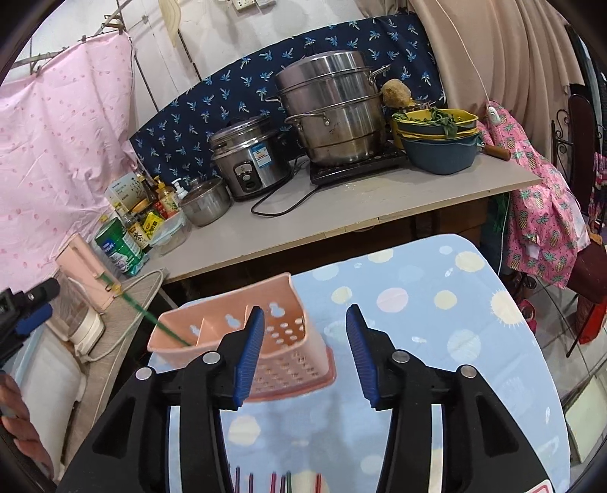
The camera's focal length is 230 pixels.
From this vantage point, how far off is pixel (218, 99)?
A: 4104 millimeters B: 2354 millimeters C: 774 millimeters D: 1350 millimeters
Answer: C
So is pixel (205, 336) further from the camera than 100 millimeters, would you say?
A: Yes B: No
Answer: A
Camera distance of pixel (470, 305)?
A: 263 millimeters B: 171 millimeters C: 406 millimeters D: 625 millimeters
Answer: A
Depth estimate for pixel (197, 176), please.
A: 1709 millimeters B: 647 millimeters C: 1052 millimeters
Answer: C
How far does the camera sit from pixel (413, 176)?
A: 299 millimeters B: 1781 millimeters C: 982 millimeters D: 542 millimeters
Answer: D
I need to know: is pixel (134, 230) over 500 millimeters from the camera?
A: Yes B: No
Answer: A
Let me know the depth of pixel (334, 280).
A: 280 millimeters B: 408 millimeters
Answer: B
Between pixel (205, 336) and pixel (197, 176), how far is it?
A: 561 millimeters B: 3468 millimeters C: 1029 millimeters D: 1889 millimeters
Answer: C
